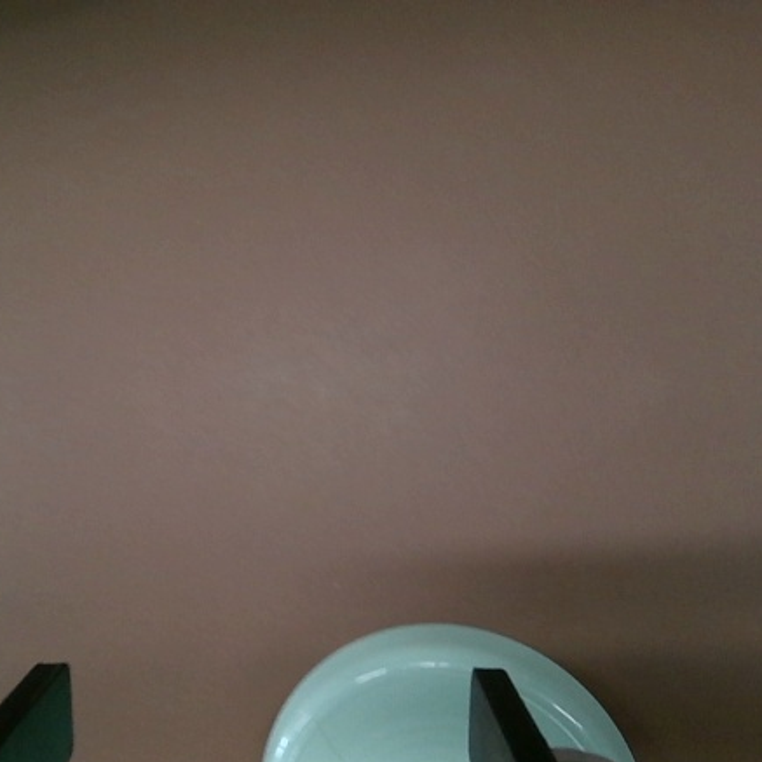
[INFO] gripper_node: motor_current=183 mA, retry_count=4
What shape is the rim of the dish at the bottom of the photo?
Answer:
The rim is curved, as on a round dish.
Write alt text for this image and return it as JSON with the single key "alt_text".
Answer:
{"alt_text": "Wrist-camera view of a mostly bare brown surface, with a pale green-white plate and two dark gripper fingers at the bottom edge."}
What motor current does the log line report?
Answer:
The log line reports a motor current of 183 mA.
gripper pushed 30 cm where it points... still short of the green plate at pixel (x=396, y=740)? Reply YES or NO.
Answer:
NO
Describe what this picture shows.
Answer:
A pale, glossy plate sits partly in view at the bottom edge of a plain brownish surface, with two dark gripper fingers reaching in from below.
